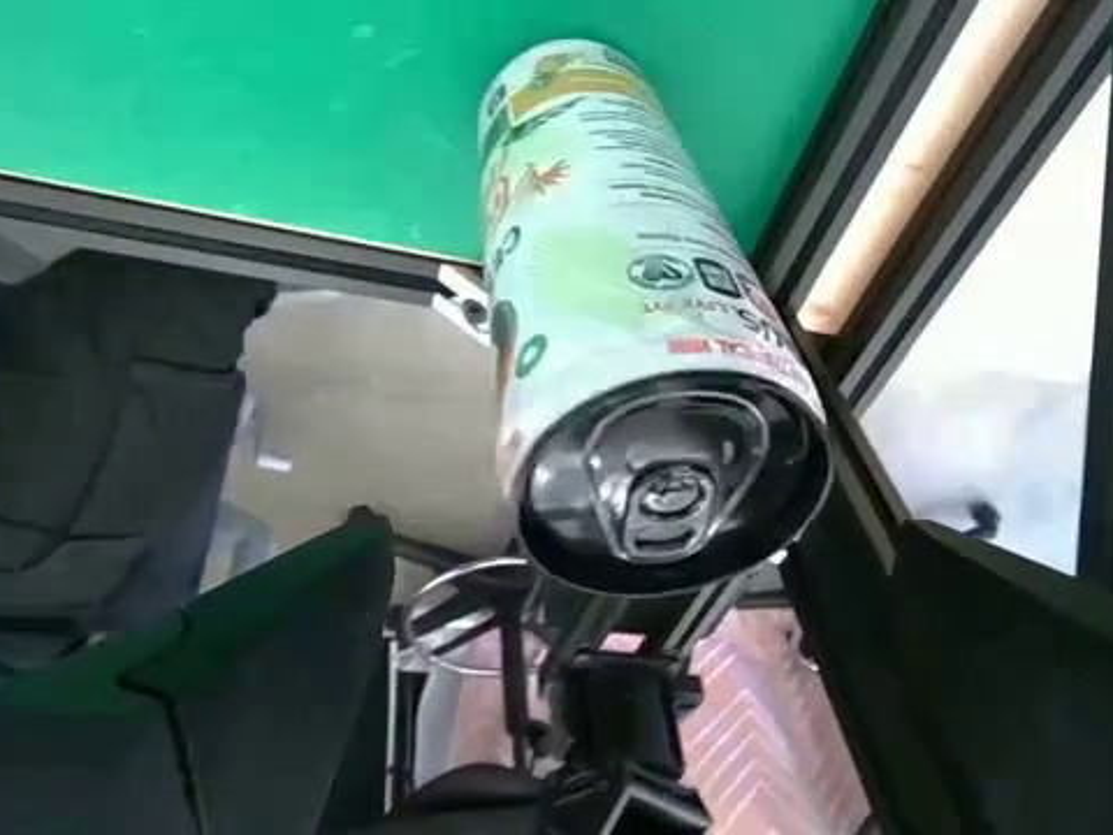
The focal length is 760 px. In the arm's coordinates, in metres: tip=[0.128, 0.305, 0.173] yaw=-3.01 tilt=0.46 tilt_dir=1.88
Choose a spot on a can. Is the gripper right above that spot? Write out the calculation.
Can: pixel (666, 467)
Spot straight below the gripper: (635, 451)
Offset right in the picture: about 0.004 m
Offset up in the picture: about -0.005 m
Picture right, in the arm's axes = (cos(yaw), sin(yaw)) = (cos(-3.01), sin(-3.01)) = (-0.991, -0.131)
Picture up, in the arm's axes = (-sin(yaw), cos(yaw)) = (0.131, -0.991)
Move = offset right * picture right + offset up * picture up = 0.004 * (-0.991, -0.131) + (-0.005) * (0.131, -0.991) = (-0.005, 0.004) m
Target = tip + move = (0.128, 0.305) + (-0.005, 0.004) = (0.123, 0.309) m
Distance to move = sqrt((-0.005)^2 + 0.004^2) = 0.006 m
Lined up (within 0.02 m)? 0.006 < 0.02, so yes
